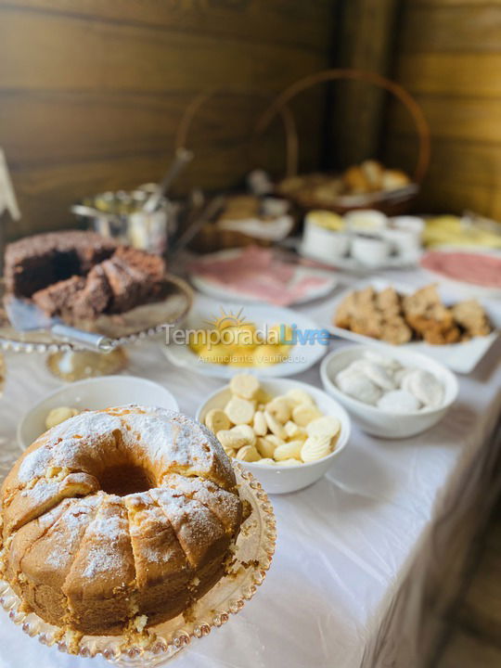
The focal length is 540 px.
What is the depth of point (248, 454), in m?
0.66
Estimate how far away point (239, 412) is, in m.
0.74
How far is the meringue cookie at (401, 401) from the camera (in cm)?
80.3
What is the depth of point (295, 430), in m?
0.72
